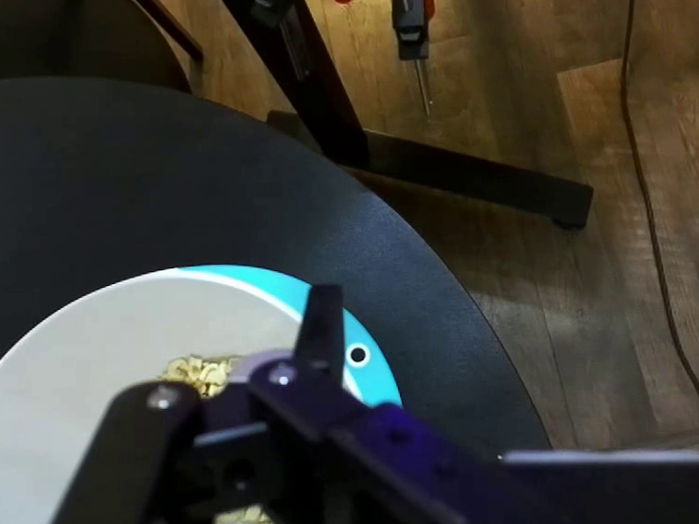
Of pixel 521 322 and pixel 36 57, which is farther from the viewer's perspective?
pixel 521 322

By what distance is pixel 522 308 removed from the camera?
1329 millimetres

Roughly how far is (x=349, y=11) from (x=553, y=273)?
74.6cm

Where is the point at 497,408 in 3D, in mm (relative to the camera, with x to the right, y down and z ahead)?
(125, 124, 564)

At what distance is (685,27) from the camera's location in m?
1.367

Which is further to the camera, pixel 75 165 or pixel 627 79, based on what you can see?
pixel 627 79

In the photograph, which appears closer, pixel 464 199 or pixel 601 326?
pixel 601 326

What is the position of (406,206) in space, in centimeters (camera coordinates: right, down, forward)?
(12.1, -11.8, 141.8)

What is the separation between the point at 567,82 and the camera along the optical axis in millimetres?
1395

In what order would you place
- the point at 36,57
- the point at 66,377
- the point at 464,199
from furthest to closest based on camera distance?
1. the point at 464,199
2. the point at 36,57
3. the point at 66,377

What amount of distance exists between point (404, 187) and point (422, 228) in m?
0.097

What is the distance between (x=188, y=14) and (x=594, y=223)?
1058 millimetres

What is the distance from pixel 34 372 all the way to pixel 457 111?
3.658 feet

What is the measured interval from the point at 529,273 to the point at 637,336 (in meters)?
0.240

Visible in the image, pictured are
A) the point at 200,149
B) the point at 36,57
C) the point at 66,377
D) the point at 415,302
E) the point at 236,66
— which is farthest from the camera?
the point at 236,66

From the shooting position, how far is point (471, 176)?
1326mm

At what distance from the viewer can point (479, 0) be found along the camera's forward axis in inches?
57.87

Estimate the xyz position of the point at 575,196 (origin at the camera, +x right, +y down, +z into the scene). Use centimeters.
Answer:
(44.0, -12.8, 128.0)

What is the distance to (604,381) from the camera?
4.169 ft

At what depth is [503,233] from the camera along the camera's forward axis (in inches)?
53.69

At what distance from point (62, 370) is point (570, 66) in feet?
4.022

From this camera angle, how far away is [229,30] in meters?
1.594

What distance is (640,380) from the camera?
125.7 cm
